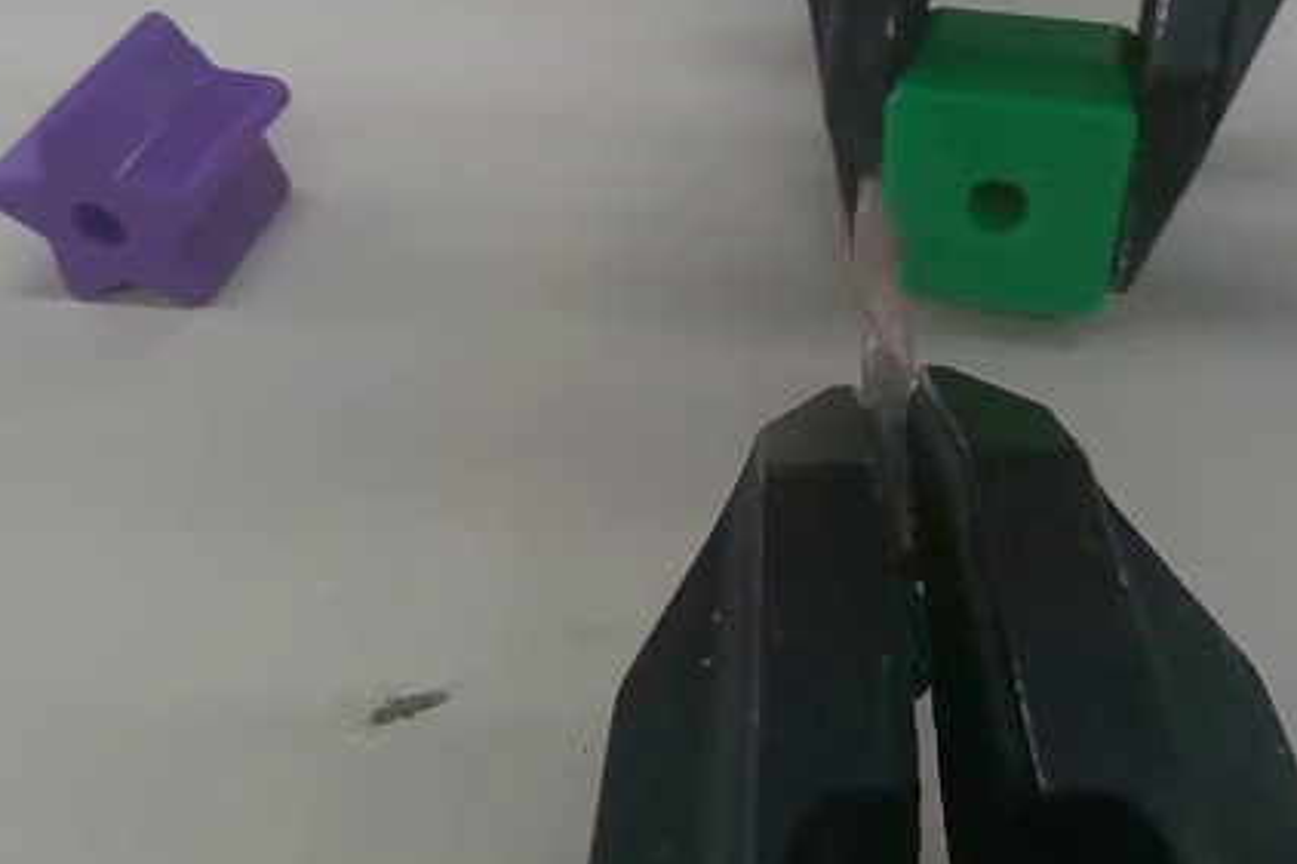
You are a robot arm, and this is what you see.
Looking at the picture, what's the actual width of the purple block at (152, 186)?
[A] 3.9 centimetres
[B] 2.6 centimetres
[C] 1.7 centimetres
[A] 3.9 centimetres

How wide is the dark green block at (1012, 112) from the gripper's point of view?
2.8 centimetres

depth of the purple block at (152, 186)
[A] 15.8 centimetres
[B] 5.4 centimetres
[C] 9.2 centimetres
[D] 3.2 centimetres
[A] 15.8 centimetres

